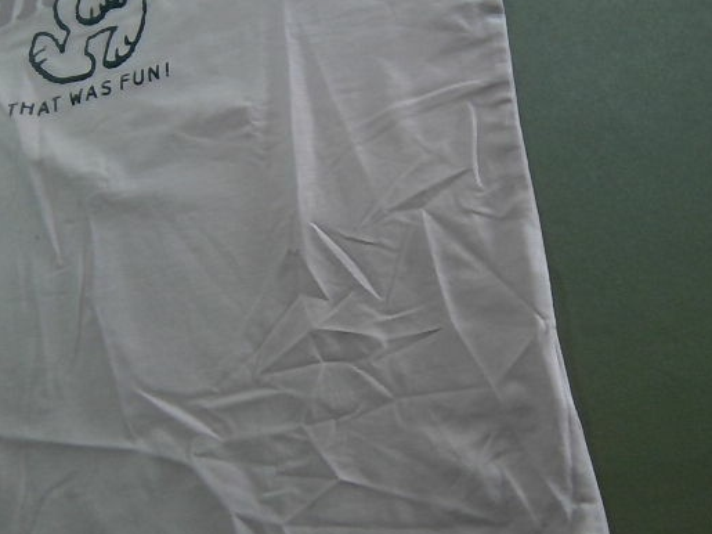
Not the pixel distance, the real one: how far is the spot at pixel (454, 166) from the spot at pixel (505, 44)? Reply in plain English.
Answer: Approximately 6.7cm.
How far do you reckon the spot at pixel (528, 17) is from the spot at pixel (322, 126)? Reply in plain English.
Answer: My estimate is 11.4cm.
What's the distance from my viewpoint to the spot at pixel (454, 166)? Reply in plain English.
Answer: It's 29.9cm away.
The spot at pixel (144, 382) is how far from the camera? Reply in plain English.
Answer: Looks like 32.1cm.
